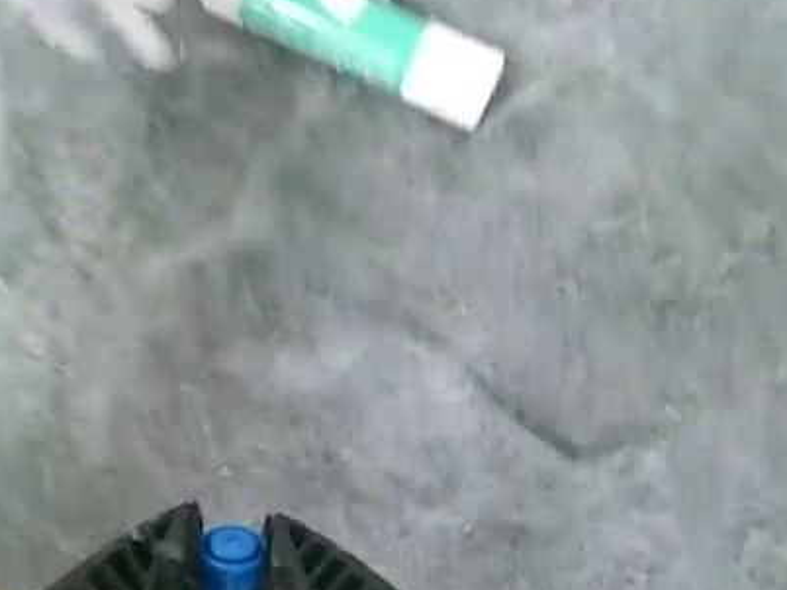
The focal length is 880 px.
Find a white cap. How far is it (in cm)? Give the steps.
Location: (455, 71)
Opposite edges: (414, 60), (493, 94)
Apparent span = sqrt((493 - 414)^2 + (94 - 60)^2) = 86 px
Actual span ≈ 2.3 cm
Distance = focal length * actual span / apparent span = 880 * 2.3 / 86 = 23.5 cm
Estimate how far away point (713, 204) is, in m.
0.243
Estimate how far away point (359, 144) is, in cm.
25.5
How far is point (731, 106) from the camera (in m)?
0.239
